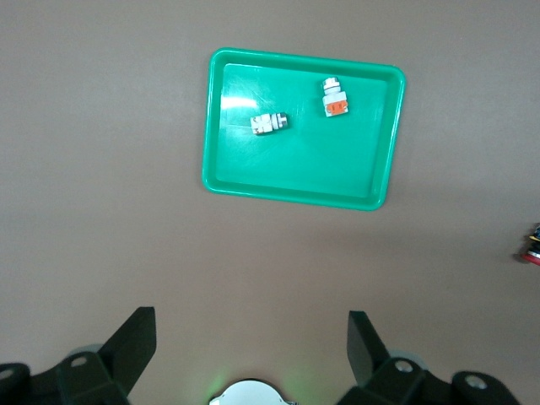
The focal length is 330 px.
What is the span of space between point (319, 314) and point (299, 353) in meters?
0.102

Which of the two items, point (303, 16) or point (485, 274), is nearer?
point (303, 16)

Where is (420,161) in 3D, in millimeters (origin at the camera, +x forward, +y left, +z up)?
(604, -274, 83)

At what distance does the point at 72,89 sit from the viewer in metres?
0.598

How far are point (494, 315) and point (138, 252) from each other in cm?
73.5

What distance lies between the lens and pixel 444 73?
57.1cm

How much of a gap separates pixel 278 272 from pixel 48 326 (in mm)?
517

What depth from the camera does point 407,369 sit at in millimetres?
103

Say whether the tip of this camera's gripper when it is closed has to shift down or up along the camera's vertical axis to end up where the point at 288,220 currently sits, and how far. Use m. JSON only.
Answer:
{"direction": "up", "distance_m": 0.034}

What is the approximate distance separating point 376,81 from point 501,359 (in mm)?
628

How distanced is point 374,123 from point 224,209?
1.053ft

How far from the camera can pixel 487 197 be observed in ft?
2.014

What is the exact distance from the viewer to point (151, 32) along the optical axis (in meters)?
0.574

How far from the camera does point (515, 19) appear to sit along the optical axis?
550 millimetres

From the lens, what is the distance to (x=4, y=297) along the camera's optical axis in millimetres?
691

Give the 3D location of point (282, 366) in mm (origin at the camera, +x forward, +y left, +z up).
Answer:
(704, -21, -347)

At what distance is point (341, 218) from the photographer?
63.1 centimetres

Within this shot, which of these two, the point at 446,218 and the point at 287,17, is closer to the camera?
the point at 287,17

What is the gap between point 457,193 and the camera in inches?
24.18

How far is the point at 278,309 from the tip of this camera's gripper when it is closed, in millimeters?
534

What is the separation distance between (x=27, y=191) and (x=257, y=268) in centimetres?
48.2

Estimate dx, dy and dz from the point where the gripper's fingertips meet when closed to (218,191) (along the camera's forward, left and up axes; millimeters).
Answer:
(440, 89, 90)

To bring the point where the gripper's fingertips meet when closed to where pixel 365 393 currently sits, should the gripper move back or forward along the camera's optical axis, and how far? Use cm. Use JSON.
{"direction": "back", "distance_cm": 7.7}

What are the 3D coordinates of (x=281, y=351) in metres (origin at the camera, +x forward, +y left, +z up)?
(0.697, -0.019, -0.311)

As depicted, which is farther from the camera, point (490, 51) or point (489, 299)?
point (489, 299)
